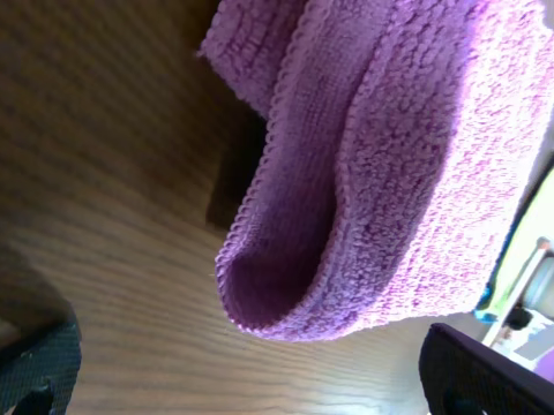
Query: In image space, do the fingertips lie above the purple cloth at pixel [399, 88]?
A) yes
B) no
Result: B) no
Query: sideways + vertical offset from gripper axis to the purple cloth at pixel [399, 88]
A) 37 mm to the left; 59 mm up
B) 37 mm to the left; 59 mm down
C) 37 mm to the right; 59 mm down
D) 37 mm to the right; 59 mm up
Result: D) 37 mm to the right; 59 mm up
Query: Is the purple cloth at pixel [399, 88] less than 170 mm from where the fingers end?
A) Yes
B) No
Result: A) Yes
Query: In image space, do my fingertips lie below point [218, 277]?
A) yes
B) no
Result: A) yes
